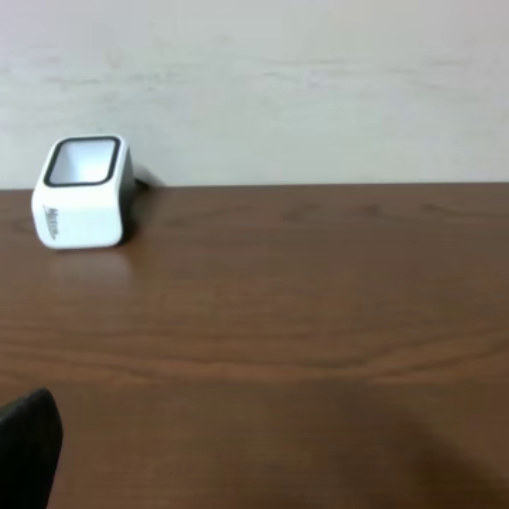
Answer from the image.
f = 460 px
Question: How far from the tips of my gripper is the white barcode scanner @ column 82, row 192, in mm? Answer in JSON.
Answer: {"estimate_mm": 423}

